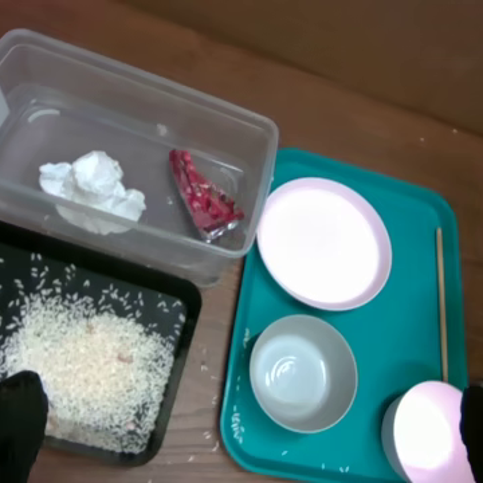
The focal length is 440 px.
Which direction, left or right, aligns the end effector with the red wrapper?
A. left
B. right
A
